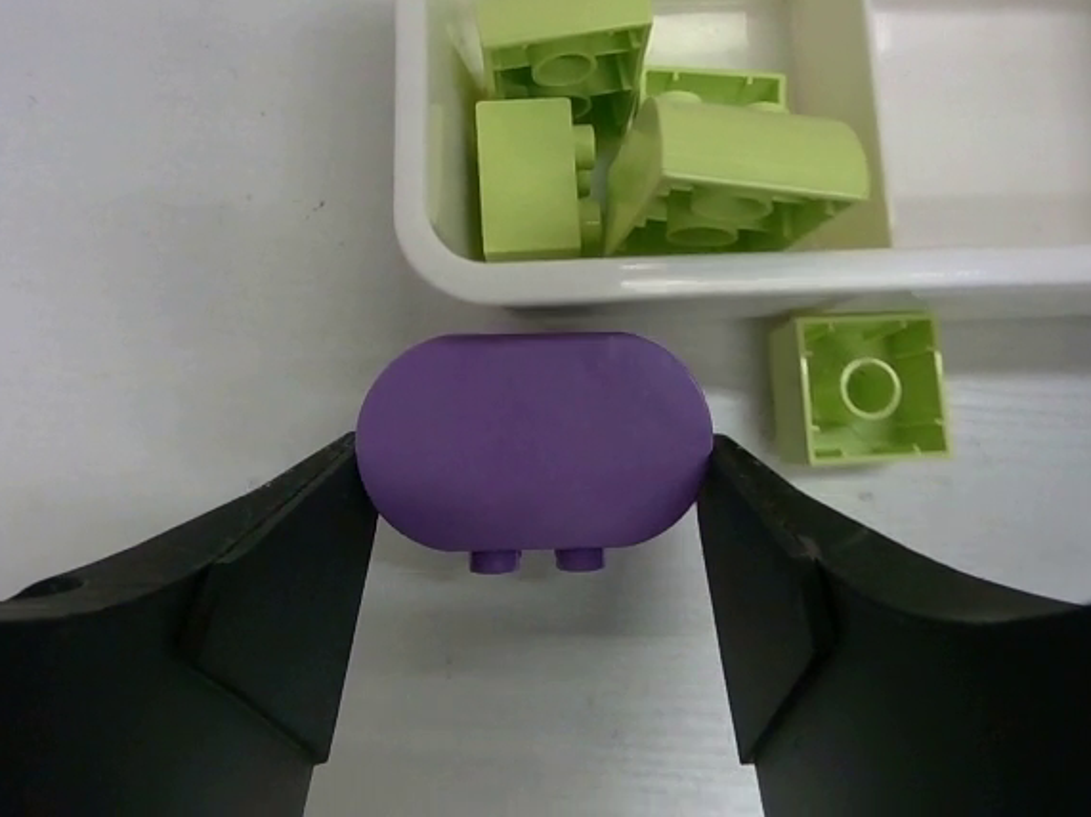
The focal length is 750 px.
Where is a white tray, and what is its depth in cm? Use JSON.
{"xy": [998, 44], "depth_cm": 19.1}
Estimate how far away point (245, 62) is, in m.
0.18
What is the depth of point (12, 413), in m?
0.17
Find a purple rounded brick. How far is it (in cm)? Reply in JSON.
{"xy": [564, 443], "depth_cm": 13.0}
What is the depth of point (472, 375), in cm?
13.1
